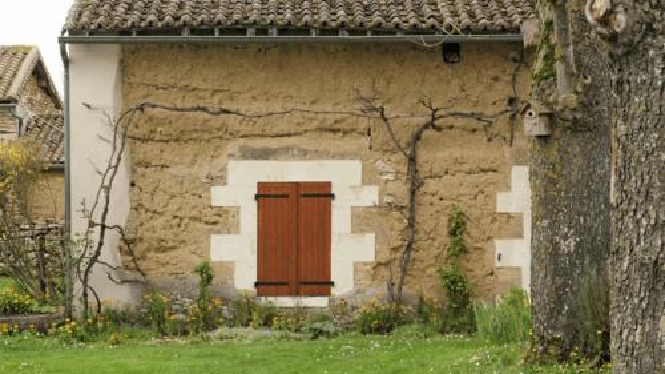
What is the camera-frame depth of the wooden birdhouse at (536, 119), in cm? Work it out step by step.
Edges: (535, 102), (535, 136)
Real span across the line of sight ≈ 25.7 cm
Span in pixels = 136 − 102 = 34 px
Focal length ≈ 1030 px
Distance from the camera = focal length × real span ÷ span in pixels = 1030 × 25.7 ÷ 34 = 778.6 cm
